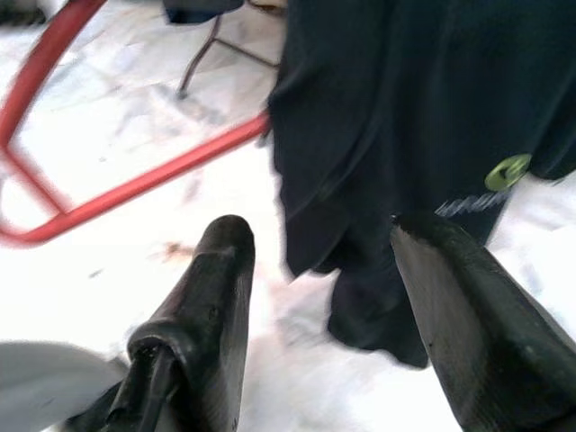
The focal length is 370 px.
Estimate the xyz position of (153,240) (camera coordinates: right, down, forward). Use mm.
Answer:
(-359, 80, 952)

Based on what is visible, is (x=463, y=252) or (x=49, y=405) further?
(x=49, y=405)

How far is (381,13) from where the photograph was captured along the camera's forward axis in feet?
0.41

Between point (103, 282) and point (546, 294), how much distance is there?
102.8cm

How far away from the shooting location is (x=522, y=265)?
32.38 inches

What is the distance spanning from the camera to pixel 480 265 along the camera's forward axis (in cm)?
6.9

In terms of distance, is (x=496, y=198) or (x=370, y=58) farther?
(x=496, y=198)

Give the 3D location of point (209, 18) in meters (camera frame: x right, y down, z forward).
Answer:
(-0.136, -0.327, 0.611)

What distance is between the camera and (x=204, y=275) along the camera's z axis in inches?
2.62

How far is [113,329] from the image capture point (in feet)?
2.71

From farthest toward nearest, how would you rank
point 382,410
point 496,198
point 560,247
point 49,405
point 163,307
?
1. point 560,247
2. point 382,410
3. point 49,405
4. point 496,198
5. point 163,307

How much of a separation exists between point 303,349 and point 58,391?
52.0cm

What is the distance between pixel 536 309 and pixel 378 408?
0.73m

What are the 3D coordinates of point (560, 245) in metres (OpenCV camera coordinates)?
(0.632, 0.081, 0.837)

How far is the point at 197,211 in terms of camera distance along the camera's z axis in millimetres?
985

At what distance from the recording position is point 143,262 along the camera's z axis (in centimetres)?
92.0

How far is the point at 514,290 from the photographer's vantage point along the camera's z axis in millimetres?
64

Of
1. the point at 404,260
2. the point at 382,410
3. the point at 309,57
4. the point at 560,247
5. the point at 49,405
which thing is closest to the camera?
the point at 404,260

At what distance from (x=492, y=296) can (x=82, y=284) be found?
39.74 inches

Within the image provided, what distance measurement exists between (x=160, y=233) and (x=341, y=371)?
572 mm

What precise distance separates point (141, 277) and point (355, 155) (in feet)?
2.80

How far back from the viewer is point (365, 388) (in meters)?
0.71

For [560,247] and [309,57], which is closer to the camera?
[309,57]
